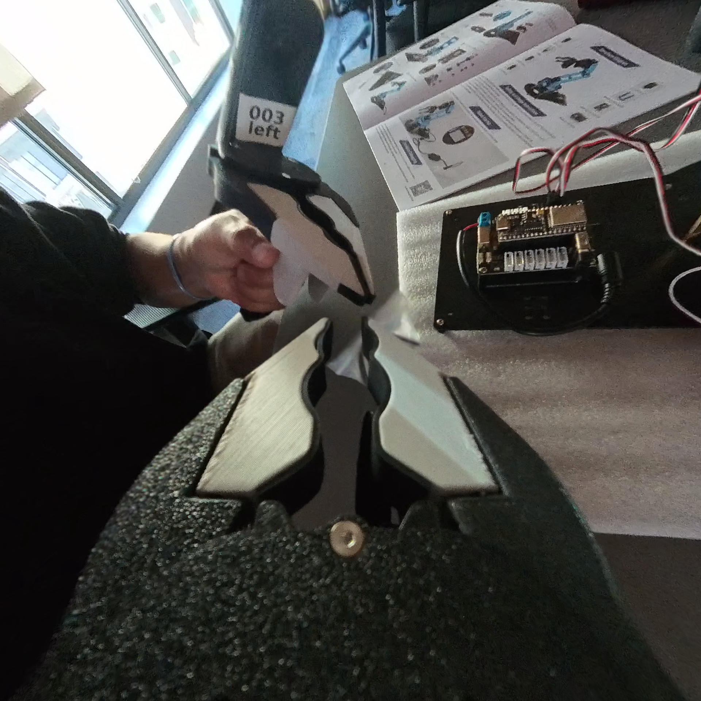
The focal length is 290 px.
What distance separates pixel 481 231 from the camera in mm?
217

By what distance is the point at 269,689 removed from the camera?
0.121ft

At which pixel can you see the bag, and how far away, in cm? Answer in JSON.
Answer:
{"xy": [396, 313], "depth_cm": 24.9}

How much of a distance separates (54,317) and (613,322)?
0.441 meters

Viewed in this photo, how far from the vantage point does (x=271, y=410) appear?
8.3 centimetres

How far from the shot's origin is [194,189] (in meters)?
1.840

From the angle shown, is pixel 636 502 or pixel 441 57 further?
pixel 441 57

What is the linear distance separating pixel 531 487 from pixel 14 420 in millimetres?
326

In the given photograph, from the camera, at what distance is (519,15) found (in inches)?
16.39

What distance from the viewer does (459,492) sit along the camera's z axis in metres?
0.063

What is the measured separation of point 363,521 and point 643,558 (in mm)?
136

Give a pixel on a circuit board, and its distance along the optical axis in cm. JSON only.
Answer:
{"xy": [531, 246], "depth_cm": 20.2}

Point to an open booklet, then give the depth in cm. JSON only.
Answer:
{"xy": [474, 95], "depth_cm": 36.8}

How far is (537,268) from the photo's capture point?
0.194 m

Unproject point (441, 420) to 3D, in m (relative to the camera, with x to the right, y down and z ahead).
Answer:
(0.025, 0.019, 0.080)

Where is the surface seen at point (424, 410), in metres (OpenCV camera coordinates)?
(0.021, 0.017, 0.083)

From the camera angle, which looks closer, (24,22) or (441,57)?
(441,57)

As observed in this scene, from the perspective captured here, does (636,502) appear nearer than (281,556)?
No

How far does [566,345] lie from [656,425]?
5.9cm

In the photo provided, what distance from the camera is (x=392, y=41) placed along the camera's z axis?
1.283m

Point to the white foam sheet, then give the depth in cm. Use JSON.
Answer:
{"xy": [531, 398], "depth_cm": 18.2}
